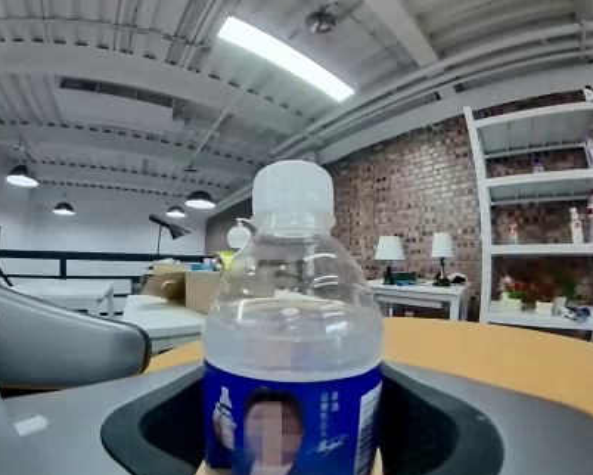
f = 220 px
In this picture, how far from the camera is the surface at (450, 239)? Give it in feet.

4.4 feet

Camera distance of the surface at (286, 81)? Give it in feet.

7.4 feet

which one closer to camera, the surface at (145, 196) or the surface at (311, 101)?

The surface at (311, 101)

